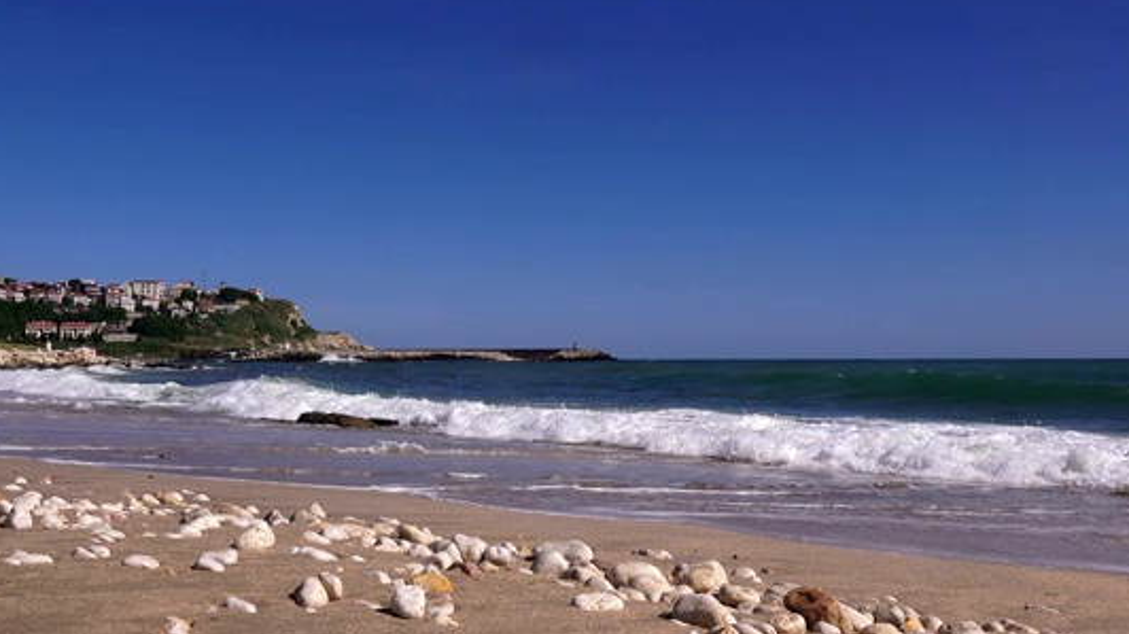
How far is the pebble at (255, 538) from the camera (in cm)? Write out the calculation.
Edges: (234, 541), (276, 541)
Actual span: about 21.1 cm
Span in the image = 276 - 234 = 42 px
Focal length: about 1090 px
Distance from the camera = focal length * actual span / span in the image = 1090 * 21.1 / 42 = 547.6 cm
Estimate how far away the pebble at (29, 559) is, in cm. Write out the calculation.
Edges: (4, 560), (54, 560)
Actual span: about 21.6 cm
Span in the image = 54 - 4 = 50 px
Distance from the camera = focal length * actual span / span in the image = 1090 * 21.6 / 50 = 470.9 cm
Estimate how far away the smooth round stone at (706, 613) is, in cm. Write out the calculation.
Edges: (671, 605), (736, 621)
Actual span: about 26.5 cm
Span in the image = sqrt((736 - 671)^2 + (621 - 605)^2) = 67 px
Distance from the camera = focal length * actual span / span in the image = 1090 * 26.5 / 67 = 431.1 cm
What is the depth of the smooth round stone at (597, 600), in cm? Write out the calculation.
Edges: (571, 601), (624, 601)
Actual span: about 22.2 cm
Span in the image = 624 - 571 = 53 px
Distance from the camera = focal length * actual span / span in the image = 1090 * 22.2 / 53 = 456.6 cm
